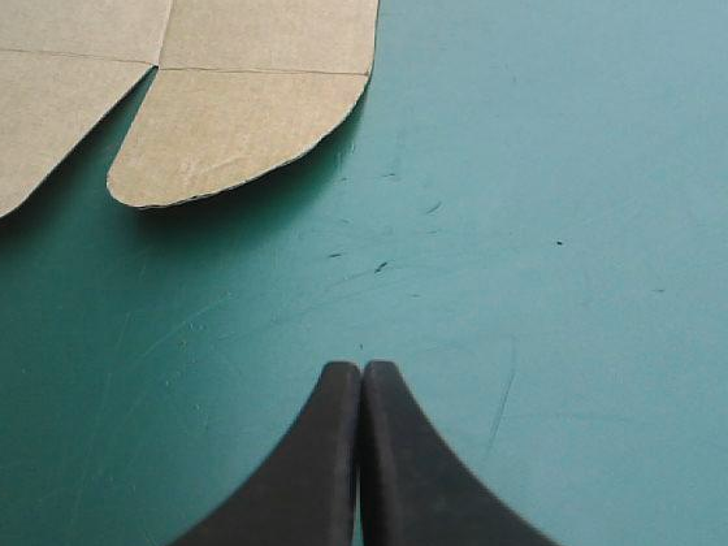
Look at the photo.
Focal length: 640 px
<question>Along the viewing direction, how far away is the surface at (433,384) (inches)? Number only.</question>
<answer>8.7</answer>
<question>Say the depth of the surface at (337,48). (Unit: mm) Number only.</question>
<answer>284</answer>
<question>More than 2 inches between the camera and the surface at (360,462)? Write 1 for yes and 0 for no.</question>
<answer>1</answer>
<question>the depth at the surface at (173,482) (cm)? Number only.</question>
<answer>21.3</answer>
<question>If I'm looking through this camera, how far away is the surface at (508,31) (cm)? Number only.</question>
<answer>28.2</answer>
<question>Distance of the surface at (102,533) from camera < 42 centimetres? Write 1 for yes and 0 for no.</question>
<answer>1</answer>
